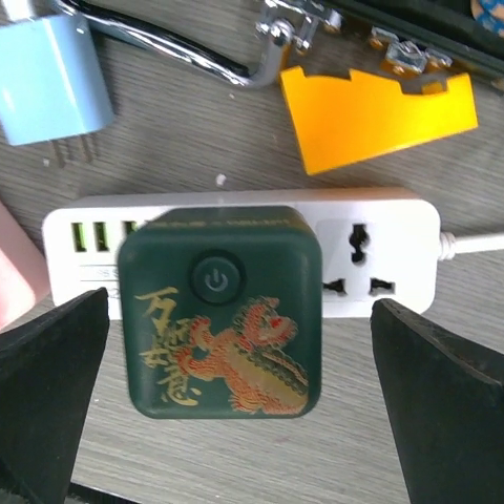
After the blue cube socket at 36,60 and the orange block at 360,121 trade places, the blue cube socket ends up on which side of where it started in the image, left or right?
A: left B: right
B
If pixels are streamed from the bottom row upward, does the dark green cube plug arrive after the orange block at 360,121?
A: yes B: no
B
If a laser pointer held at the dark green cube plug put its dot on the blue cube socket, in which direction across the image was it shining, right or left?
A: left B: right
A
If you covered the right half of this photo with your hand, would most of the white power strip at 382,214 still be visible?
A: yes B: no
B
If the white power strip started tipping sideways toward the dark green cube plug, which side of the white power strip, right or left as the camera sees it, would need a brace?
A: left B: right
A
Would the white power strip take up more of the picture if it were relocated to the dark green cube plug's position?
A: no B: yes
B
